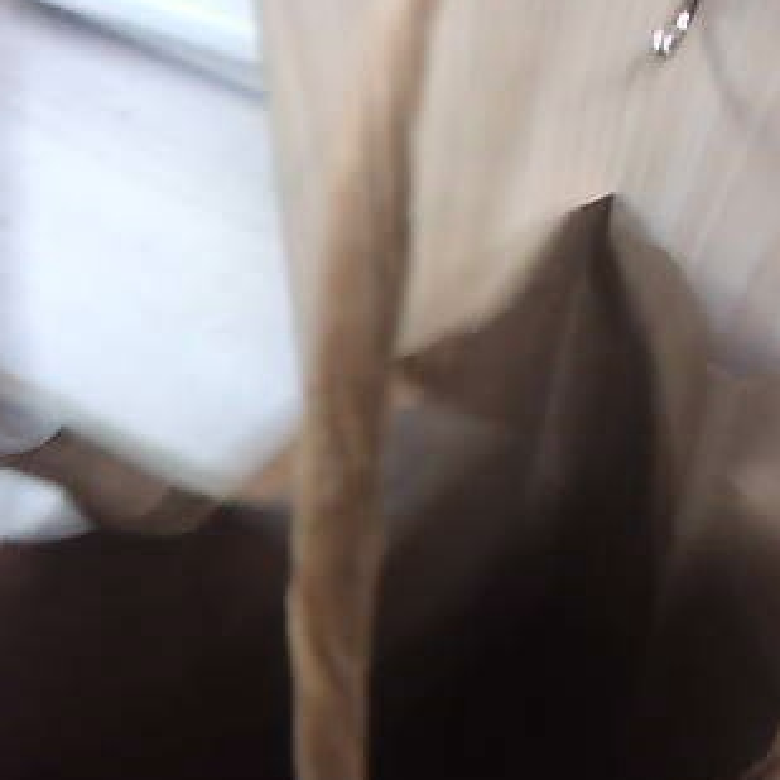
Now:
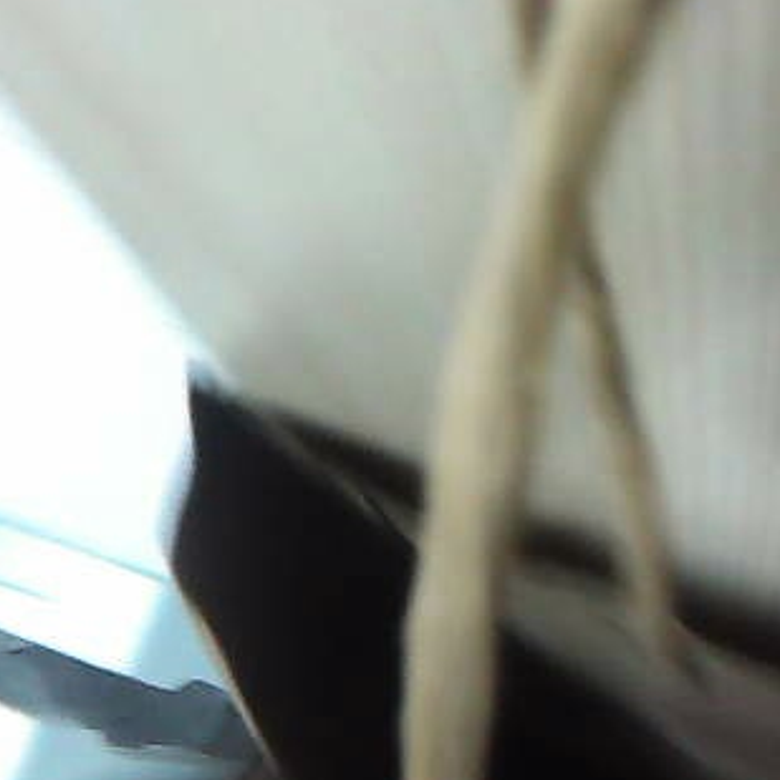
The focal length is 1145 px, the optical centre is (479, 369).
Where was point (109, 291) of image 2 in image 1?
[137, 258]
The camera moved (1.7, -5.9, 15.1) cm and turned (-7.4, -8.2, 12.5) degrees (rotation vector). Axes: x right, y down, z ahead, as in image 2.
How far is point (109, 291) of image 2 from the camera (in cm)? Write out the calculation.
Same point in image 1: (137, 258)
Lens distortion: small
Corrected for the turn = (137, 258) rotated by (7.4, 8.2, -12.5) degrees = (273, 172)
Disparity in x = 273 - 109 = 164 px
Pixels from centre = 273 - 479 = -206 px
Depth = (focal length * move right - pixels from centre * move ahead) / disparity = (1145 * 1.7 - (-206) * 15.1) / 164 = (1946.5 - (-3110.6)) / 164 = 5057.1 / 164 = 30.8 cm
